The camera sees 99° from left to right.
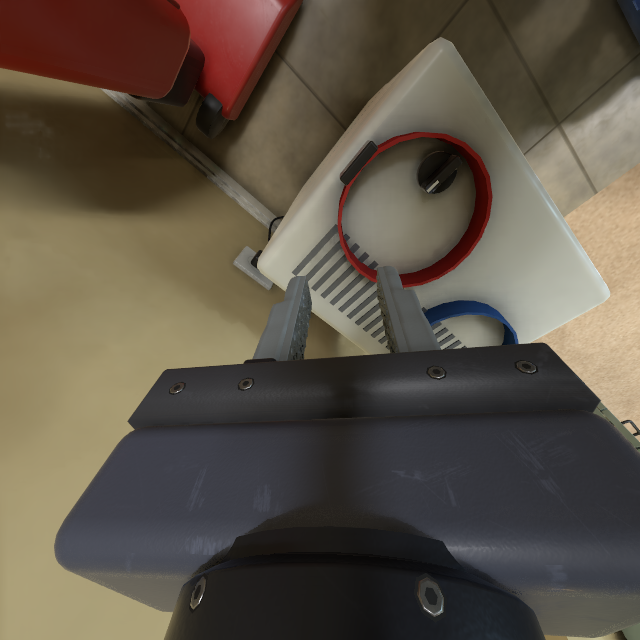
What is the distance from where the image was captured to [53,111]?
427mm

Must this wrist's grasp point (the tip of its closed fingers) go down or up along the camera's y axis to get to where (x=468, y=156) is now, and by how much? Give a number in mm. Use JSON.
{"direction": "up", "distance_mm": 111}

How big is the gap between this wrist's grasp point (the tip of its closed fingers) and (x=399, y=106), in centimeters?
16.4

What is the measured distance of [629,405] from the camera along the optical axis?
1.143 metres

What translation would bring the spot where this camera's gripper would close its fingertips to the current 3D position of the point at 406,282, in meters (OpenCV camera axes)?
(0.074, -0.018, 0.115)

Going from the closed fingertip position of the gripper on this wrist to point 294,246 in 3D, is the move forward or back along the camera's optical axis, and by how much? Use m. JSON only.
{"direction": "forward", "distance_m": 0.121}

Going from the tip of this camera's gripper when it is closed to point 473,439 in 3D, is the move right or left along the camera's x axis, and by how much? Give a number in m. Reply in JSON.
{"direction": "right", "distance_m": 0.016}

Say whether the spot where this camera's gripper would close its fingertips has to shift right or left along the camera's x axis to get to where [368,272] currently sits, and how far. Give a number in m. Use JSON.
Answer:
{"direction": "right", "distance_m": 0.036}

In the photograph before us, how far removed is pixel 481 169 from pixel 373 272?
0.122 metres

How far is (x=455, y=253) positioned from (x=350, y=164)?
133 mm

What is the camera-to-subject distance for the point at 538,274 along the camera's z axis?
286mm

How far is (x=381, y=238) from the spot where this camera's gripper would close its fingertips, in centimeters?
13.6

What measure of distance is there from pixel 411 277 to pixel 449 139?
12.1 cm

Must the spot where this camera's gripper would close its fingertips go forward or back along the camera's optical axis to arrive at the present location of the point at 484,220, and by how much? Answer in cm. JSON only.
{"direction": "forward", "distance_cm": 7.3}

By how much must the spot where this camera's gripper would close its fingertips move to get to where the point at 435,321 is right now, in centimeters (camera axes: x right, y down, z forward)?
(11.2, 2.2, 13.4)

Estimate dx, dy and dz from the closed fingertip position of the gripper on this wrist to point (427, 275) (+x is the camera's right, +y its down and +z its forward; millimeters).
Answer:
(95, -25, 114)

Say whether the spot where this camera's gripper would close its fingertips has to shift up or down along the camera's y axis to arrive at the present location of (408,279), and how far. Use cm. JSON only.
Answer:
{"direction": "up", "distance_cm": 2.2}

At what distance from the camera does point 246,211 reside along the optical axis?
2.273ft

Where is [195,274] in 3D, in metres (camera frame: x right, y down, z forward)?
(-0.191, -0.070, 0.418)

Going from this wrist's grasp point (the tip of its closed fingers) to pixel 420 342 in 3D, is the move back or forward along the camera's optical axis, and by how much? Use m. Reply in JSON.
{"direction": "back", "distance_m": 0.066}
